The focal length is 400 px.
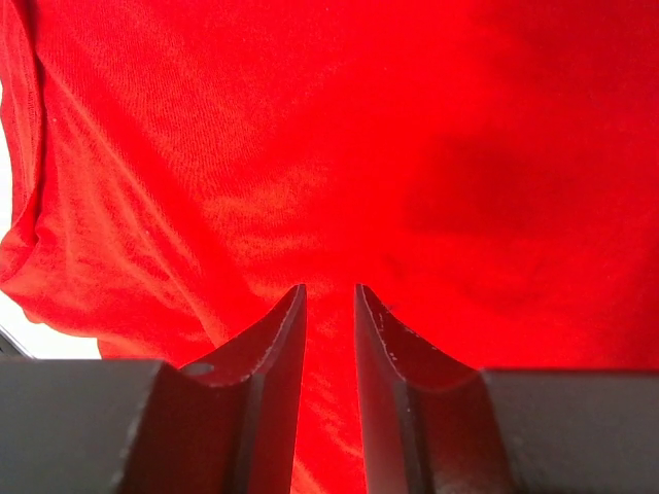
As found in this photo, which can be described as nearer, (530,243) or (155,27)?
(530,243)

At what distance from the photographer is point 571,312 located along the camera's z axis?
0.478ft

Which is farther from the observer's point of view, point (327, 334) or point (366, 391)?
point (327, 334)

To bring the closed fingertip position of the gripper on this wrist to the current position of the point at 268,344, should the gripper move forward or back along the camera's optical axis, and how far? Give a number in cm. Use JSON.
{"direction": "back", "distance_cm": 5.8}

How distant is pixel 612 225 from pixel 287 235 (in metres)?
0.14

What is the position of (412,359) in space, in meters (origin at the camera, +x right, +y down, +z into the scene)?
(0.017, 0.022, 0.081)

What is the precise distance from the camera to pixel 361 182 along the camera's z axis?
180 mm

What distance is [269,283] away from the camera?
22.0 cm

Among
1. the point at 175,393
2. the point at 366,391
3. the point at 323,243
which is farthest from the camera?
the point at 323,243

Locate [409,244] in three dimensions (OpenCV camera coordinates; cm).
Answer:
(3.4, -0.4, 17.5)

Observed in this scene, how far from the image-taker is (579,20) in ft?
0.43

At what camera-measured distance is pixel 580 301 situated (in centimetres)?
14.4

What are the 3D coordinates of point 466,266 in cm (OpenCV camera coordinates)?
(5.6, 0.5, 16.4)

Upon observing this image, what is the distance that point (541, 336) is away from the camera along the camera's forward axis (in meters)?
0.15

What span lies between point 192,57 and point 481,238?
17.4cm

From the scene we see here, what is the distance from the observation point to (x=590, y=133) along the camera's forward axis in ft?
0.45

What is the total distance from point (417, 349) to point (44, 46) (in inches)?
12.83

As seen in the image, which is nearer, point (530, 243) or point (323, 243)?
point (530, 243)

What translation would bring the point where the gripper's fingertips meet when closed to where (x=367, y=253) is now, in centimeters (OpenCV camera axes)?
(1.8, -1.7, 3.6)

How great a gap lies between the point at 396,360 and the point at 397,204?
0.340 feet

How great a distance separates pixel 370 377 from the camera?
94 millimetres

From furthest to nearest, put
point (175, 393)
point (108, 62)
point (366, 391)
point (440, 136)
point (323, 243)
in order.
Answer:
1. point (108, 62)
2. point (323, 243)
3. point (440, 136)
4. point (366, 391)
5. point (175, 393)

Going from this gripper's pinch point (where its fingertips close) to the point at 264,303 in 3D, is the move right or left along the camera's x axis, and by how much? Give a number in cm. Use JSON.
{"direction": "left", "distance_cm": 3.6}

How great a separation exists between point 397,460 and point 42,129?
0.36 metres

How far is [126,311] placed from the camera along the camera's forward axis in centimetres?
29.4

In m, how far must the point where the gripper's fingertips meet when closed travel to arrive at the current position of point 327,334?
0.06

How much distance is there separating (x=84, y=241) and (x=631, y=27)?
0.34 m
